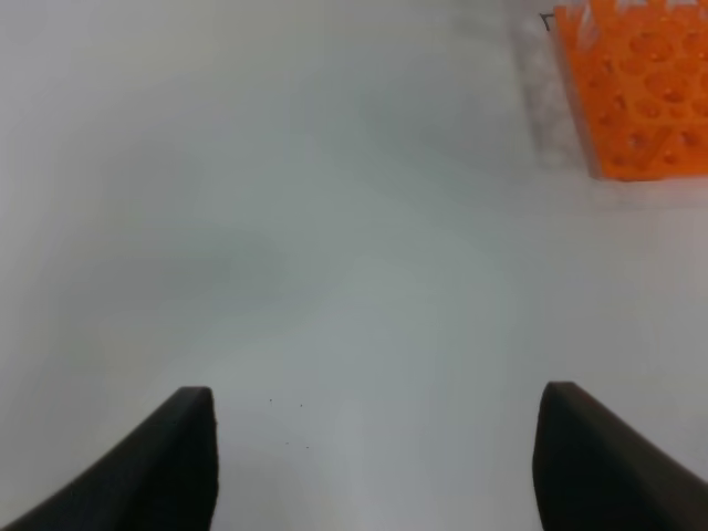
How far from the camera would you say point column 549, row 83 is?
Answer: about 40.2cm
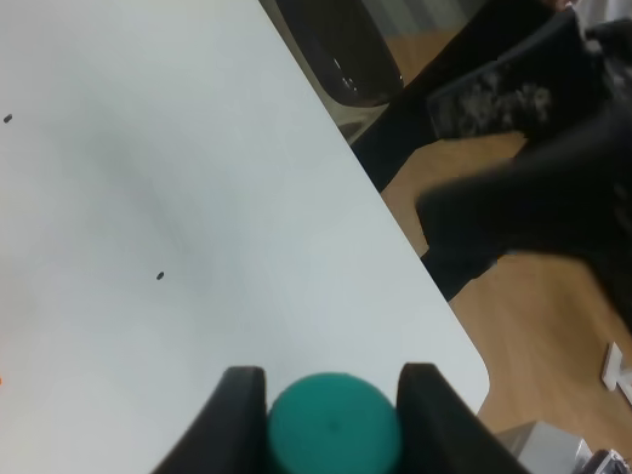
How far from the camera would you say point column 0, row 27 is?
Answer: about 41.3cm
